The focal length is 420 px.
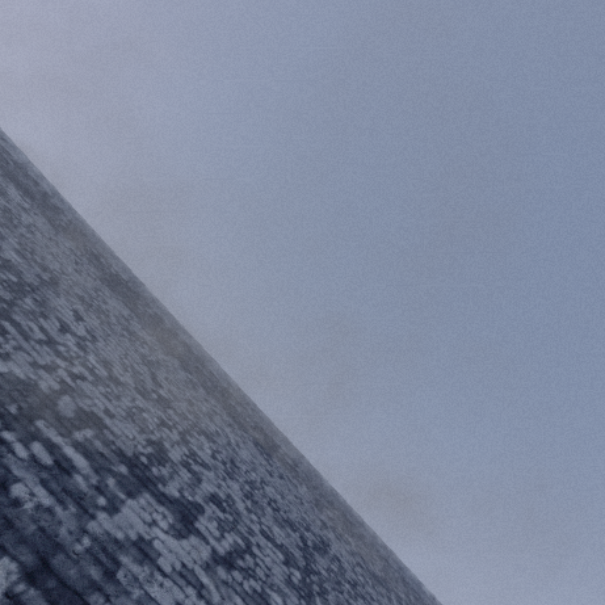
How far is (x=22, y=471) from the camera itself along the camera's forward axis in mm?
4416

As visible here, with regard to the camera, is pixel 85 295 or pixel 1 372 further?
pixel 85 295

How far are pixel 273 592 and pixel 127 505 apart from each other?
2.72m

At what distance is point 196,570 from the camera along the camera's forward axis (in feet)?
17.0

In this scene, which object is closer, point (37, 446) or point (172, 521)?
point (37, 446)

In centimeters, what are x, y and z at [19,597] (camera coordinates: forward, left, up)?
(342, 255, -266)

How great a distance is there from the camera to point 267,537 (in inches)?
277

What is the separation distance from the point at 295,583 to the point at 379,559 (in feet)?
14.4

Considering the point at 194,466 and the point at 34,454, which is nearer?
the point at 34,454

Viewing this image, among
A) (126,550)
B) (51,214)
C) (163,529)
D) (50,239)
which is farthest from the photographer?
(51,214)

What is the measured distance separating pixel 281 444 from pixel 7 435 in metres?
6.97

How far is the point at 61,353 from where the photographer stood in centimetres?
664

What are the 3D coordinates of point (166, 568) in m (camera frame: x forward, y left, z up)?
(4.83, 1.70, -3.33)

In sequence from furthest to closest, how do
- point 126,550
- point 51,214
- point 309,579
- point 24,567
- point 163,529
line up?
point 51,214 → point 309,579 → point 163,529 → point 126,550 → point 24,567

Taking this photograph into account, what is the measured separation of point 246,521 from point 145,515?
7.30 feet

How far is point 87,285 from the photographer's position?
9331mm

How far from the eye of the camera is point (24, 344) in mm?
6135

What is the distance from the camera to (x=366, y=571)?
29.5 ft

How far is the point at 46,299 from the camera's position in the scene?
7574mm

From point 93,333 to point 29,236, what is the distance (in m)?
2.84

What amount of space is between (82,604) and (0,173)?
10.0 meters

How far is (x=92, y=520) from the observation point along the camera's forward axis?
181 inches

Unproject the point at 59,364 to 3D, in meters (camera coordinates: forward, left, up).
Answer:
(6.41, 3.80, -1.00)
